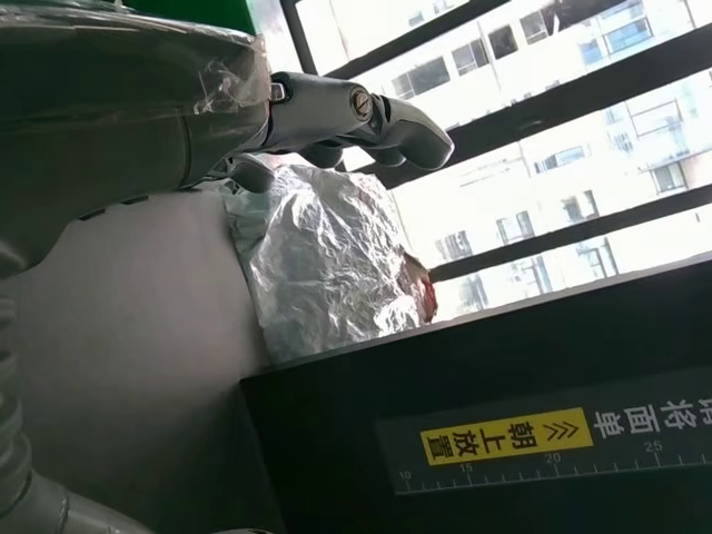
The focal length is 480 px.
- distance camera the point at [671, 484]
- 254 millimeters
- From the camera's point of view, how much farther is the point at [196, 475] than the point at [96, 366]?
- 48 millimeters
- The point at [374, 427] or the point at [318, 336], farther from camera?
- the point at [318, 336]
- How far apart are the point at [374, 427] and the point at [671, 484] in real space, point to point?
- 164 millimeters
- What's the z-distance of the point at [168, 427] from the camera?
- 285 millimeters
